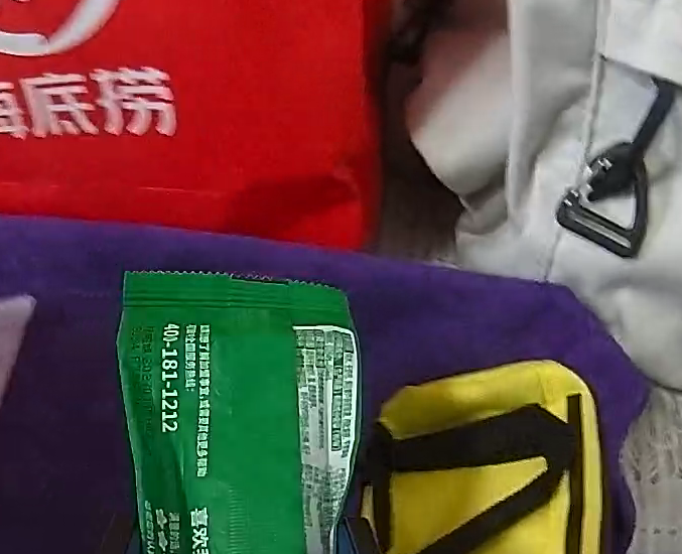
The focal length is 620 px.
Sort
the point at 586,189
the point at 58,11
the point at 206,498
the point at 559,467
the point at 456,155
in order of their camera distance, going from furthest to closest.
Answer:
the point at 456,155 > the point at 586,189 > the point at 58,11 > the point at 559,467 > the point at 206,498

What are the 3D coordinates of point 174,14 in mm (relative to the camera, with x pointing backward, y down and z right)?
(-183, -86, -50)

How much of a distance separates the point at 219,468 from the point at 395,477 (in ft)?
0.310

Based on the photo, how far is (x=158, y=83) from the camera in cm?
20.0

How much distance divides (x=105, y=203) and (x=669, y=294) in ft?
0.725

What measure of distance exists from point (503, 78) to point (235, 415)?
0.161 meters

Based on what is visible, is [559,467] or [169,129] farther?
[169,129]

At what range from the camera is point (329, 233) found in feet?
0.793

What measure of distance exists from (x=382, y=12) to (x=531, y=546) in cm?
18.7

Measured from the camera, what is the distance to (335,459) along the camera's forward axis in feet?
0.387

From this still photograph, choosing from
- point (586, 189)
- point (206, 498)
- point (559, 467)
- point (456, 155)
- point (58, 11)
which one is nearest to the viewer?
point (206, 498)

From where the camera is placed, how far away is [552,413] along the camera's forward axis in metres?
0.173

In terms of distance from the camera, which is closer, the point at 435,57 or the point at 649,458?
the point at 649,458

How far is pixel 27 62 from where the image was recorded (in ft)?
0.650

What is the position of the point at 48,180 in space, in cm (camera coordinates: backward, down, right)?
(-23.7, -4.4, -11.9)

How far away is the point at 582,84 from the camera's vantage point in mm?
197

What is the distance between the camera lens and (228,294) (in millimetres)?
134

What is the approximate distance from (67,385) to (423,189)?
0.608 feet

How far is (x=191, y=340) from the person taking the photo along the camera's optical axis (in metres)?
0.125

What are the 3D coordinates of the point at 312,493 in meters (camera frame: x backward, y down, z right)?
(-0.113, 0.041, -0.005)

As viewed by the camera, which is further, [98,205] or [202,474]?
[98,205]

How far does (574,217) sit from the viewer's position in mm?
210

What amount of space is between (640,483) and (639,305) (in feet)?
0.216
